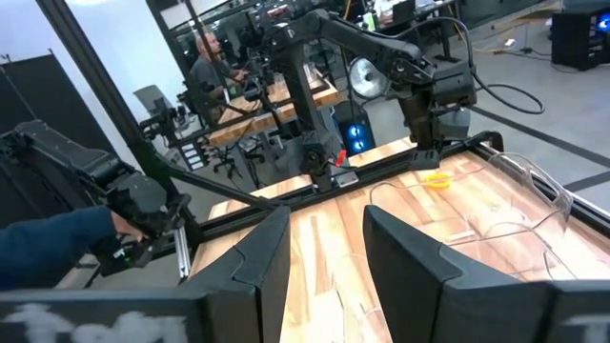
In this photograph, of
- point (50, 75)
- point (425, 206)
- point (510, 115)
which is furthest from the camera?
point (50, 75)

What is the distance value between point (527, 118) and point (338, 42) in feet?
8.32

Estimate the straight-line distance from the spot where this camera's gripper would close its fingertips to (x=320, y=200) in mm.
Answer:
680

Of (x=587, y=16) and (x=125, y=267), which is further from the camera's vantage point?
(x=587, y=16)

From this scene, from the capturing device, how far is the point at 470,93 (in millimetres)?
524

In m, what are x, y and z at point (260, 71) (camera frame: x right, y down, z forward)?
(-0.247, -0.563, 1.794)

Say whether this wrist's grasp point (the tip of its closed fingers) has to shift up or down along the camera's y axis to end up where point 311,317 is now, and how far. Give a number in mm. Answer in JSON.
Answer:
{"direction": "down", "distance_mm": 220}

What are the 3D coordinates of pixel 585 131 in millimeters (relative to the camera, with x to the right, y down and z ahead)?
(1886, -248, 2048)

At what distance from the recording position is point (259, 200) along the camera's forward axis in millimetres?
771

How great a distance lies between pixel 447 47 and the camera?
15.696ft

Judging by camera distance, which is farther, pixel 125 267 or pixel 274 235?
pixel 125 267

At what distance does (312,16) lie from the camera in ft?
1.89

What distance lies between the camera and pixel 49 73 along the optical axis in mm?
2975

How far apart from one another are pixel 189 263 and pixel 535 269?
0.68 m

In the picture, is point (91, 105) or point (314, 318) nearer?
point (314, 318)

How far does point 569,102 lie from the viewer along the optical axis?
95.51 inches

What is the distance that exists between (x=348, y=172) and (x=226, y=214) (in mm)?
351

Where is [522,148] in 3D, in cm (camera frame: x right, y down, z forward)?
(152.6, -14.6, 213.6)

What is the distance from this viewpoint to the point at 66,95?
3.08 m

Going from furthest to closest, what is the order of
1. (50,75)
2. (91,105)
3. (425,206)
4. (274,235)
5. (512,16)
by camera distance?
1. (512,16)
2. (91,105)
3. (50,75)
4. (425,206)
5. (274,235)

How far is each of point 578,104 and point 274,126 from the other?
93.31 inches

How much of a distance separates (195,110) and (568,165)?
2.30 m

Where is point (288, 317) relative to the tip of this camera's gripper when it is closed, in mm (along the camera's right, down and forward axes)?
(-36, 228, 403)

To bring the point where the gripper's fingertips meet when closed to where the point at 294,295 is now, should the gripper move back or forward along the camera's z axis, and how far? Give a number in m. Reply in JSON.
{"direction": "forward", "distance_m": 0.439}

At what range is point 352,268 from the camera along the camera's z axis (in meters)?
0.56

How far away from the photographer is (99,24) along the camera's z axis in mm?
3462

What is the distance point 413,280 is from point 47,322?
6.7 centimetres
